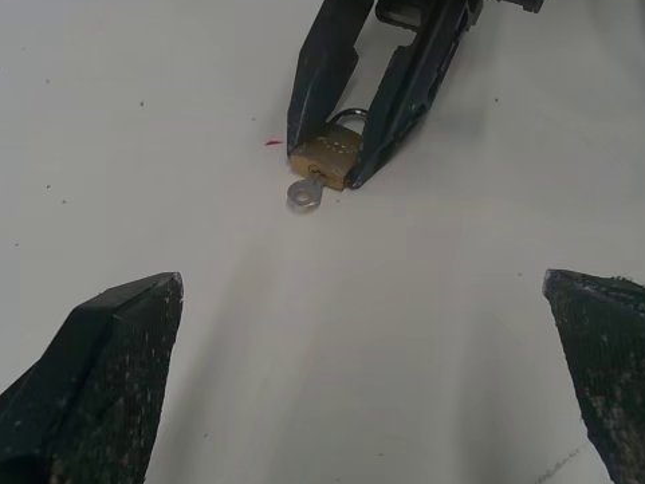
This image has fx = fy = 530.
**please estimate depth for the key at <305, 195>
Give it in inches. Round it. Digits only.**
8

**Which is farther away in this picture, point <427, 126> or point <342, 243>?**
point <427, 126>

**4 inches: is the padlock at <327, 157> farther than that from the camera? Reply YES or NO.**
YES

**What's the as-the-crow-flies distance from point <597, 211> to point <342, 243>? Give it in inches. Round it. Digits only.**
4

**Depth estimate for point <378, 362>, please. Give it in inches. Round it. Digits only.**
6

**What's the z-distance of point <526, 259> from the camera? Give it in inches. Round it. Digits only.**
7

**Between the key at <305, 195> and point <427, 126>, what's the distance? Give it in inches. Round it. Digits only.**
2

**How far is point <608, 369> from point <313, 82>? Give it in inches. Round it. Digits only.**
6

